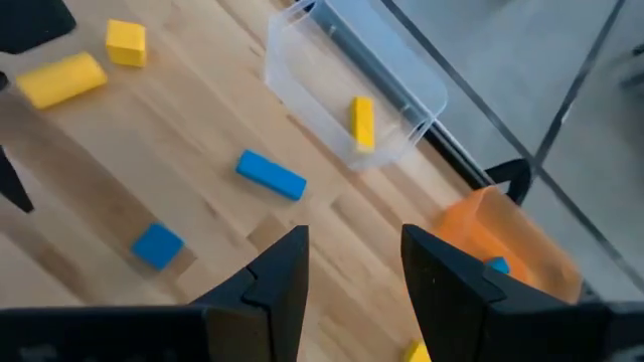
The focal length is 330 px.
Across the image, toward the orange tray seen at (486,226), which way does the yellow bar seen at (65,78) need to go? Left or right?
right

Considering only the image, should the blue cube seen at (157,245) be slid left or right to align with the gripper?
right

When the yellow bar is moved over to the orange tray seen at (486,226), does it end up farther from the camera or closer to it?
farther

